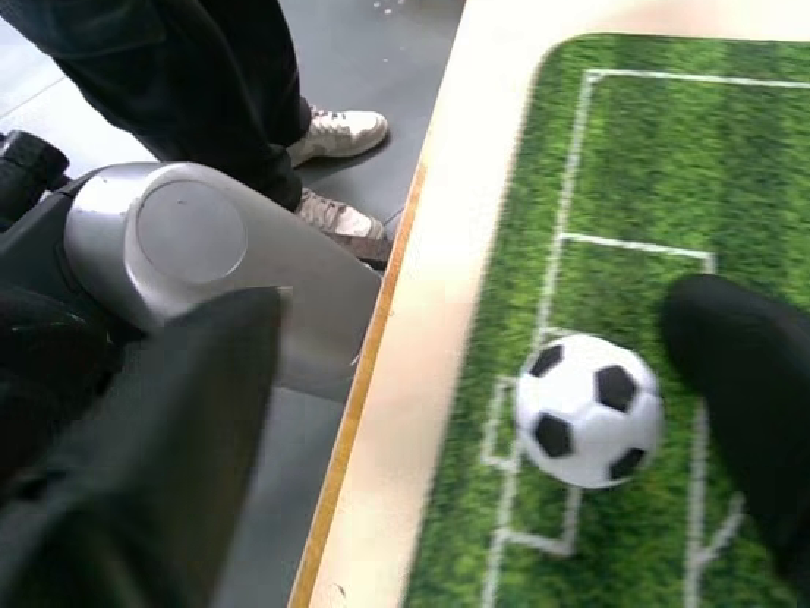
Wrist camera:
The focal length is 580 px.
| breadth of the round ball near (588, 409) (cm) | 2.4 |
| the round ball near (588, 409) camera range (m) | 0.087 |
